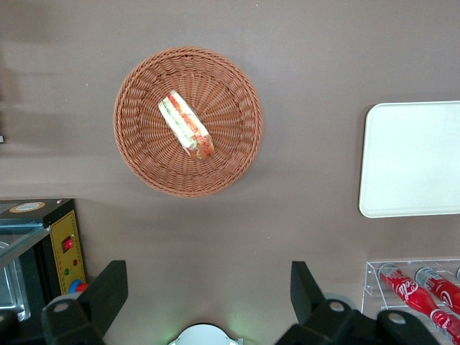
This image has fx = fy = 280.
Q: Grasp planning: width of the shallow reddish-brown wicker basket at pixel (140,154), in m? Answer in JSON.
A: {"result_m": 0.292}
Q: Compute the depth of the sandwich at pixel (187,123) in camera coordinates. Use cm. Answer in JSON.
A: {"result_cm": 50.2}
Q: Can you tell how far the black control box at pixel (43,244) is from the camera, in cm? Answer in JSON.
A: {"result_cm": 52.4}
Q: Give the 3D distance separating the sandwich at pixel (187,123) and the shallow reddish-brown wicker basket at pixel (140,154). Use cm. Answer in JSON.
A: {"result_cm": 14.8}
